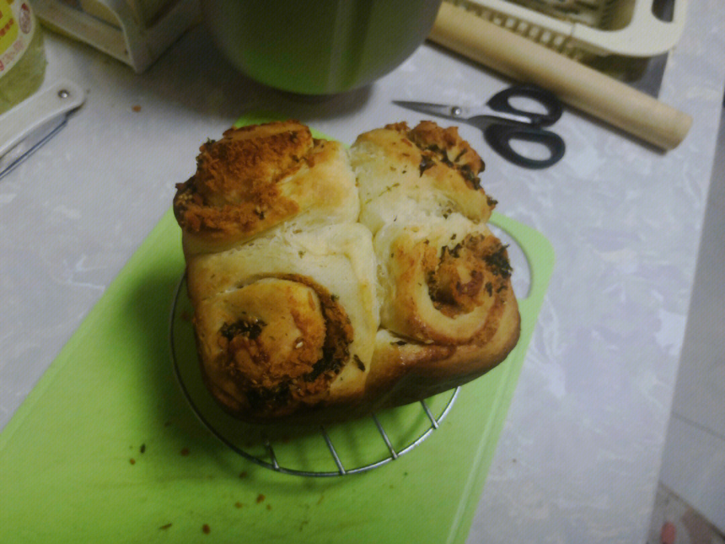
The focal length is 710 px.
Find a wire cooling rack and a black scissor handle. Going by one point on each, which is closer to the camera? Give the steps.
Wire cooling rack: at (310, 441), depth ~ 38.1 cm
Black scissor handle: at (525, 135), depth ~ 49.2 cm
Compare the depths: 38.1 < 49.2
Closer to the camera: wire cooling rack
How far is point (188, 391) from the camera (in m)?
0.381
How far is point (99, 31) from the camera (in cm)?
45.3
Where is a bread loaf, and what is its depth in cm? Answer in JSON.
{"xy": [342, 269], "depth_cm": 31.6}
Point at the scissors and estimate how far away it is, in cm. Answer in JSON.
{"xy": [507, 123], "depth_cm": 48.4}
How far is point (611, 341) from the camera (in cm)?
43.9
